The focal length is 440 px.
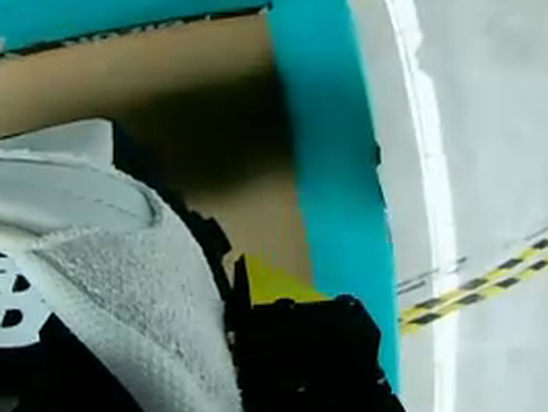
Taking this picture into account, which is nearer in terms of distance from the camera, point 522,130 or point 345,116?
point 345,116

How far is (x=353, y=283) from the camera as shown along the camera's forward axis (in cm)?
27.4

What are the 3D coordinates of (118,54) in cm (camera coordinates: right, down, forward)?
(-11.9, -11.4, 30.3)

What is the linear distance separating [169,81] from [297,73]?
0.102 metres

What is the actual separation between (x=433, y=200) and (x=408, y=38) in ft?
1.593

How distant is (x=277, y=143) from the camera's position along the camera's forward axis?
342 mm

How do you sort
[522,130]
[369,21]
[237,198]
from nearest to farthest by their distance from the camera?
[237,198]
[369,21]
[522,130]

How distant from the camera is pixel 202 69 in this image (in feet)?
1.047

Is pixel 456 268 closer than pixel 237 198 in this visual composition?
No

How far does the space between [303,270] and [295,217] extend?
47 millimetres

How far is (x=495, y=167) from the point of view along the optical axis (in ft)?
4.279

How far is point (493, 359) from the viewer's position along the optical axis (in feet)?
4.841

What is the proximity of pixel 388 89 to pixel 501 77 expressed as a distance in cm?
44.7

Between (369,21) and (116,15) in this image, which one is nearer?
(116,15)

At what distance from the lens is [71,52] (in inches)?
11.60

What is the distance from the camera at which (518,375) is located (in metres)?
1.540

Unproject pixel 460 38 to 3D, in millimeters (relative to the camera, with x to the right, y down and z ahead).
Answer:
(596, -481, 1196)

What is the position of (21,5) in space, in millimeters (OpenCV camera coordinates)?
(-124, -94, 171)

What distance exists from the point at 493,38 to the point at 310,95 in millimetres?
1268

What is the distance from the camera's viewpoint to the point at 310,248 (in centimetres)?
35.7

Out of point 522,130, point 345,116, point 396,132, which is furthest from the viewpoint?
point 522,130

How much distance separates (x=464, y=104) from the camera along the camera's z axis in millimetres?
1235

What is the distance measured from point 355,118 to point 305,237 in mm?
165
